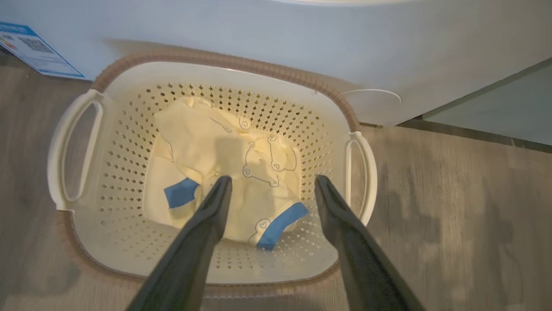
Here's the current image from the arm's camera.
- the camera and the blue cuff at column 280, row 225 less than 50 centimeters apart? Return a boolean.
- True
